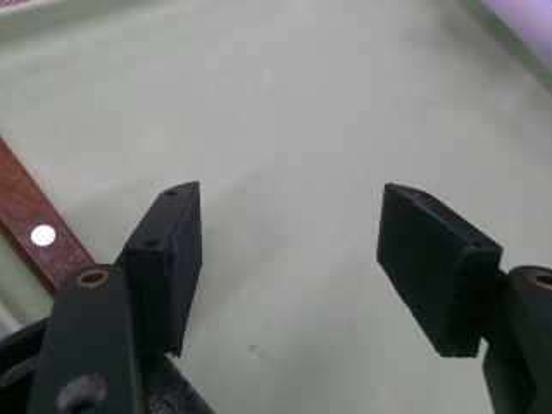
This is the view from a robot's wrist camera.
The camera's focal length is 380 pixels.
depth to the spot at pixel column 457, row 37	0.29 metres
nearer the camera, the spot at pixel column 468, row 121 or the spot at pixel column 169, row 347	The spot at pixel column 169, row 347
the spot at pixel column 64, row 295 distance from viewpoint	0.06 metres
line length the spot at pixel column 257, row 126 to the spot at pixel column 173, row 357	0.10 metres
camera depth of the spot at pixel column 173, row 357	0.11 metres
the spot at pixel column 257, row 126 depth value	0.16 metres
